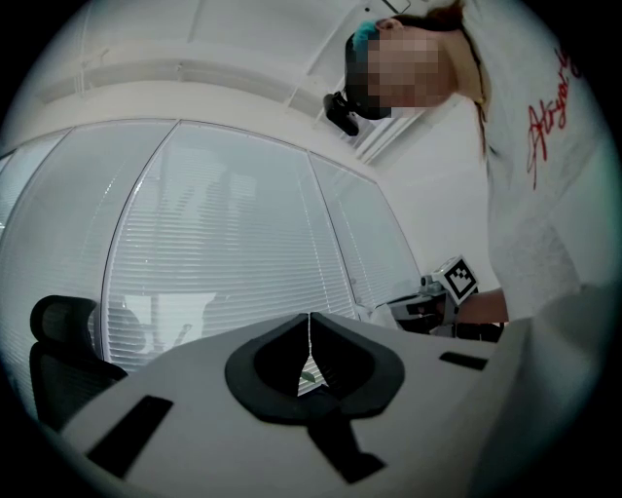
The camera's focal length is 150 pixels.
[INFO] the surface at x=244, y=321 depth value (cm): 48.5
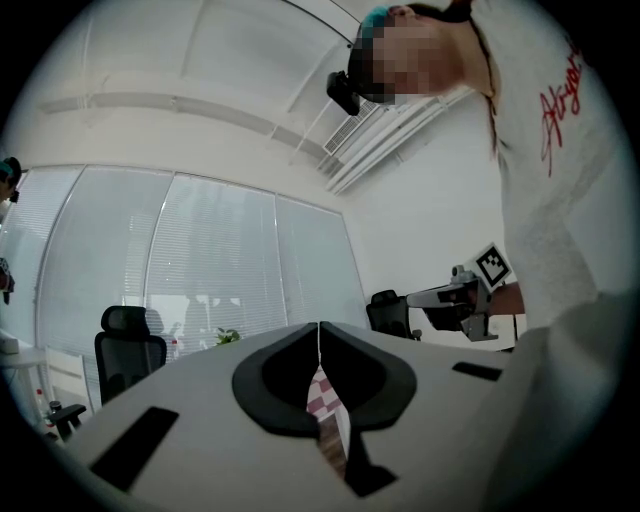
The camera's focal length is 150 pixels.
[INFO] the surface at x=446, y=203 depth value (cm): 136.9
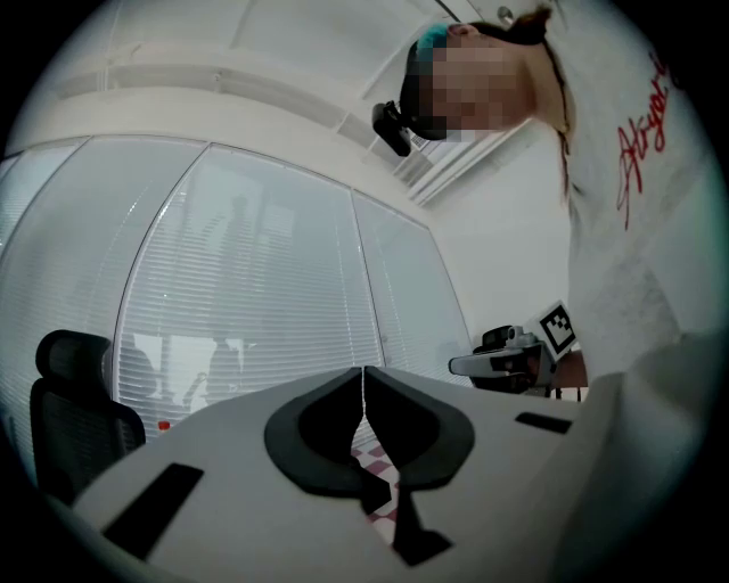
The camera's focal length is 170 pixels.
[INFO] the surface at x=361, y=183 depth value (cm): 143.6
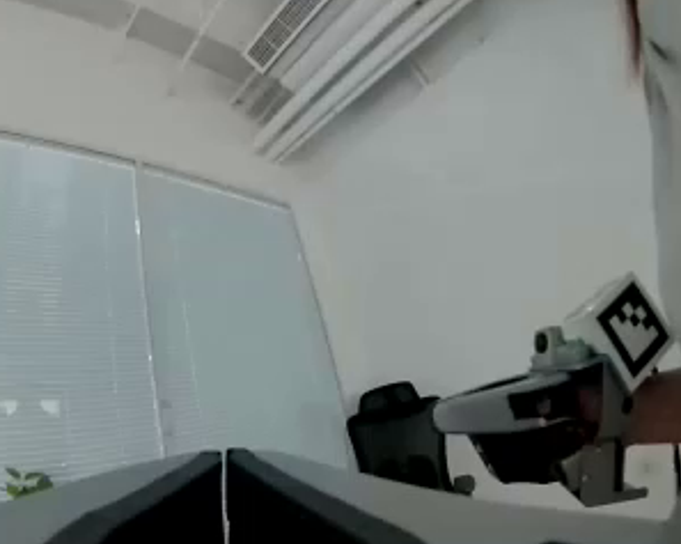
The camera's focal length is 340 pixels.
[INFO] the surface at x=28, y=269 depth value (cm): 90.4
